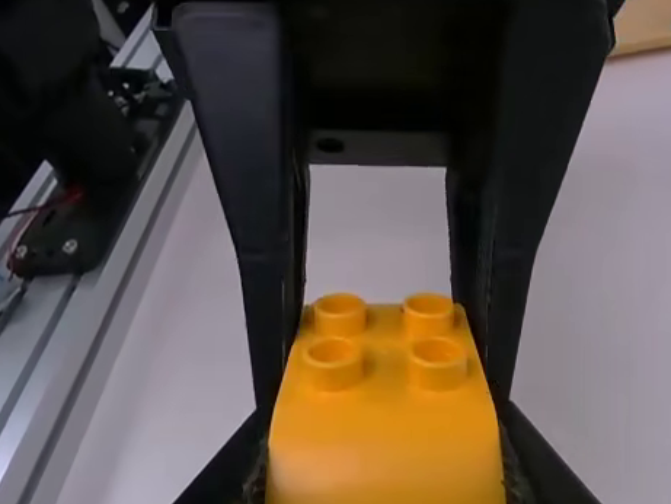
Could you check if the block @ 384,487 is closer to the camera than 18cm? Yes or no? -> yes
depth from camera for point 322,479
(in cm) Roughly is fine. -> approx. 8cm
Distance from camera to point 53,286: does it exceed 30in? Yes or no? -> no
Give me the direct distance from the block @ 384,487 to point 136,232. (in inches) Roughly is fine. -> approx. 14in
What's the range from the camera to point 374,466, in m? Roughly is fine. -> approx. 0.08m
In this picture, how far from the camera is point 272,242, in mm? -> approx. 98mm
